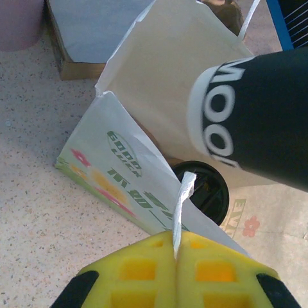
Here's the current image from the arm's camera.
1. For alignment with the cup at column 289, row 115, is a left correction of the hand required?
no
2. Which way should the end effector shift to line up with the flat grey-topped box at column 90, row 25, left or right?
left
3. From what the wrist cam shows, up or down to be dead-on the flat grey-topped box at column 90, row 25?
up
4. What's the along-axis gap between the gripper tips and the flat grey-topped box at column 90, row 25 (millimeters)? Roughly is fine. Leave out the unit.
351
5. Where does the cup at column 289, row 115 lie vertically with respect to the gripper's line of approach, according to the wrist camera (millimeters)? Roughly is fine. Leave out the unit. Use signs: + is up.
39
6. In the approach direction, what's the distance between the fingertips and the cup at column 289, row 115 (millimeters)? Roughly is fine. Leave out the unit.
34
